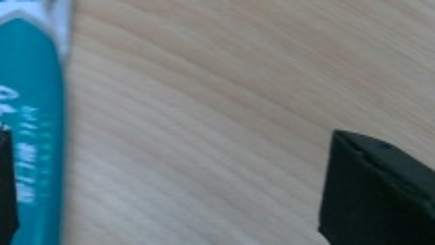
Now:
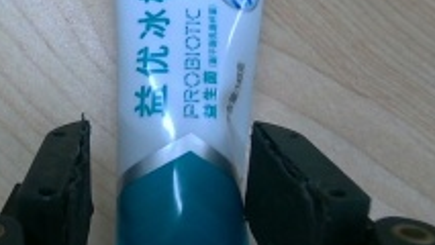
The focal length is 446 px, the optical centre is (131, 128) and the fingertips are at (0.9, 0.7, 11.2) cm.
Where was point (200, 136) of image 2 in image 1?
[25, 9]
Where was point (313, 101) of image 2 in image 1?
[116, 15]
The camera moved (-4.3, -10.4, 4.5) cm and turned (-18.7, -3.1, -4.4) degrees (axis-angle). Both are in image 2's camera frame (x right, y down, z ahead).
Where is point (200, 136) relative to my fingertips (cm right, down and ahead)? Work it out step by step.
In image 1: (25, 9)
Lens distortion: small
Corrected for the turn = (25, 9) rotated by (18.7, 3.1, 4.4) degrees = (52, -175)
Disparity in y = -175 - 136 = -311 px
Pixels from centre = -175 - 128 = -303 px
Depth = (focal length × move down - pixels from centre × move ahead) / disparity = (446 × (-10.4) - (-303) × 4.5) / (-311) = (-4638.4 - (-1363.5)) / (-311) = -3274.9 / (-311) = 10.5 cm
Right of the camera = (x - centre x) × depth / focal length = (200 - 131) × 10.5 / 446 = 1.6 cm
Down from the camera = (y - centre y) × depth / focal length = (136 - 128) × 10.5 / 446 = 0.2 cm
From the fingertips = (right, down, depth) - fingertips = (1.6, 0.2, 10.5) - (0.9, 0.7, 11.2) = (0.7, -0.5, -0.7) cm
Is that point where the fingertips would close? yes
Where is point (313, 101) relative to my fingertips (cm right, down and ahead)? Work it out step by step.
In image 1: (116, 15)
Lens distortion: small
Corrected for the turn = (116, 15) rotated by (18.7, 3.1, 4.4) degrees = (156, -161)
Disparity in y = -161 - 101 = -262 px
Pixels from centre = -161 - 128 = -289 px
Depth = (focal length × move down - pixels from centre × move ahead) / disparity = (446 × (-10.4) - (-289) × 4.5) / (-262) = (-4638.4 - (-1300.5)) / (-262) = -3337.9 / (-262) = 12.7 cm
Right of the camera = (x - centre x) × depth / focal length = (313 - 131) × 12.7 / 446 = 5.2 cm
Down from the camera = (y - centre y) × depth / focal length = (101 - 128) × 12.7 / 446 = -0.8 cm
From the fingertips = (right, down, depth) - fingertips = (5.2, -0.8, 12.7) - (0.9, 0.7, 11.2) = (4.3, -1.5, 1.5) cm
Is that point where the fingertips would close? no
